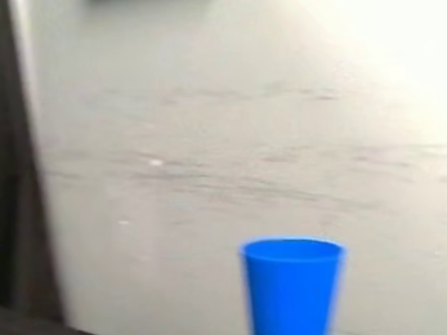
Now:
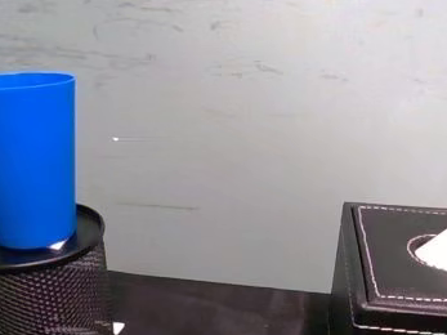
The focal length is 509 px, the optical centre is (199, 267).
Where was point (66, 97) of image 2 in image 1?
[333, 265]
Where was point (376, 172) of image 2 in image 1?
out of view
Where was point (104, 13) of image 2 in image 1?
[340, 165]
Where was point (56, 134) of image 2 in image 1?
[323, 295]
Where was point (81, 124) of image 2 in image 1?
hidden
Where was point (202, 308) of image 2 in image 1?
out of view
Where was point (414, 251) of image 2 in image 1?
out of view
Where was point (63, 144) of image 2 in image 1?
[327, 303]
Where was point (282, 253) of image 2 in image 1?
out of view
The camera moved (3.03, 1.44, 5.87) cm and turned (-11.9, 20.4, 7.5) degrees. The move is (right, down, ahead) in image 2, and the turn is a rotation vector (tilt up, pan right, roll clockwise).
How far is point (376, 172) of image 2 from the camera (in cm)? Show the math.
Same point in image 1: out of view, so can't triangulate
Estimated depth ≈ 60.7 cm
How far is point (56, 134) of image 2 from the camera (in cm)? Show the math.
Same point in image 1: (323, 295)
Lens distortion: small
Corrected for the turn = (323, 295) rotated by (11.9, -20.4, -7.5) degrees = (135, 184)
Disparity in x = 135 - 56 = 79 px
Pixels from centre = 135 - 199 = -64 px
Depth = (focal length * move right - pixels from centre * move ahead) / disparity = (509 * 3.03 - (-64) * 5.87) / 79 = (1542.27 - (-375.68)) / 79 = 1917.95 / 79 = 24.3 cm
